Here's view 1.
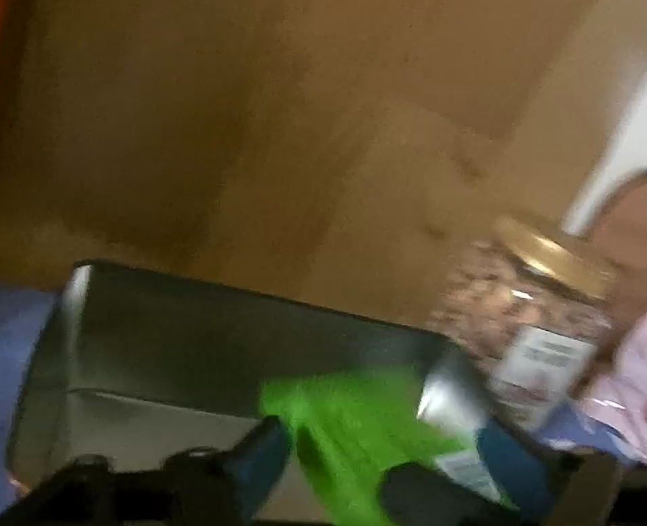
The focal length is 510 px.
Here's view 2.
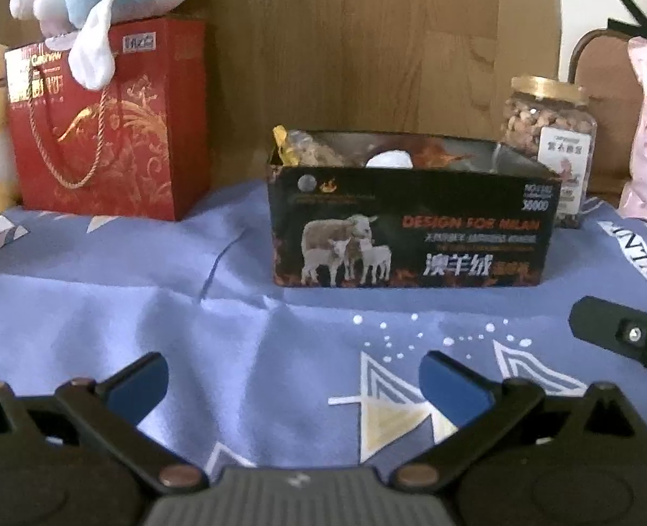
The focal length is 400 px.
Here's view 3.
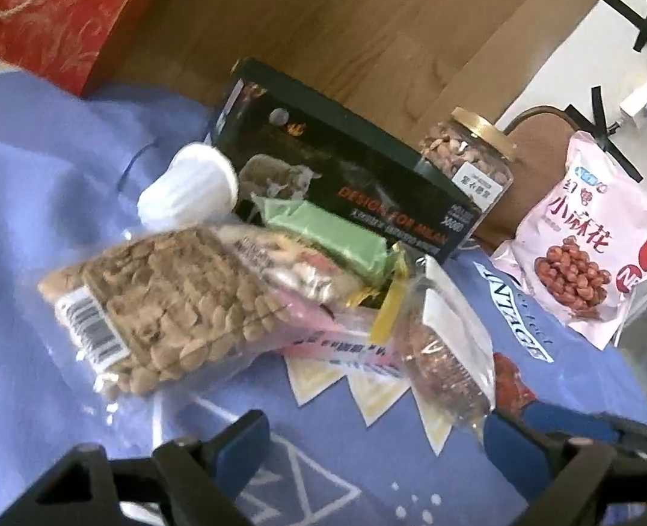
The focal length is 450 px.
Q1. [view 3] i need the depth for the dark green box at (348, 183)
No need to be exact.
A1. Somewhere near 284mm.

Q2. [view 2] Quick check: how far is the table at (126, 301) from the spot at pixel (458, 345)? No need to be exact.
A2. Around 208mm, point to point.

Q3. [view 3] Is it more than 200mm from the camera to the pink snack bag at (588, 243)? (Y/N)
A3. Y

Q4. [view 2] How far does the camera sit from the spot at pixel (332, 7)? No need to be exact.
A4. It's roughly 366mm from the lens.

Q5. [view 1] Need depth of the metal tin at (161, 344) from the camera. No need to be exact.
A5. That's 227mm.

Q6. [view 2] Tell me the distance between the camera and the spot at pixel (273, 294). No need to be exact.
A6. Maybe 258mm.

